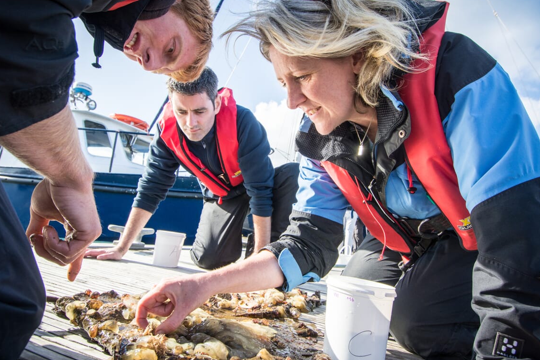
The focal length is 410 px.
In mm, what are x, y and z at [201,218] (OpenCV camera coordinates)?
(-801, 454, 4785)

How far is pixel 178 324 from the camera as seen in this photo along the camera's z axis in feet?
4.45

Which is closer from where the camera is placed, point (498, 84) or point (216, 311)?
point (498, 84)

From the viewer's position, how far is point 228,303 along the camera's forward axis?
84.6 inches

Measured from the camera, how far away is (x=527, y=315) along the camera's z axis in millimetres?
1090

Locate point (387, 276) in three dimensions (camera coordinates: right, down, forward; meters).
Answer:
(0.72, 0.59, 2.49)

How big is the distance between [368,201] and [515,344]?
100 cm

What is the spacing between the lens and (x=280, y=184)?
4.21 m

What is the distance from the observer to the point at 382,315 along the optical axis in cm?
146

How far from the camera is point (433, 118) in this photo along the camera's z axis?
1.51 metres

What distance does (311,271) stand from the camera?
1.93 meters

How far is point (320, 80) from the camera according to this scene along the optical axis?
172cm

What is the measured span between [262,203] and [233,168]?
544 millimetres

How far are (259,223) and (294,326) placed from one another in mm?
1796

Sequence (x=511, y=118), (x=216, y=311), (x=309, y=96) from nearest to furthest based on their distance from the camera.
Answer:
(x=511, y=118)
(x=309, y=96)
(x=216, y=311)

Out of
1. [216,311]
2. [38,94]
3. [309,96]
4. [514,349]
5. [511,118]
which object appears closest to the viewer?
[38,94]

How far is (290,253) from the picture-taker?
6.08 ft

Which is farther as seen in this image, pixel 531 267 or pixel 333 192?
pixel 333 192

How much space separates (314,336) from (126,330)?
2.74ft

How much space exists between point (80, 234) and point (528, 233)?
132cm

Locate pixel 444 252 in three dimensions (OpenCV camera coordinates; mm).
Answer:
(912, 380, 2119)

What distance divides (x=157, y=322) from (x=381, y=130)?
45.0 inches

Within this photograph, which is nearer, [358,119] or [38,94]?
[38,94]
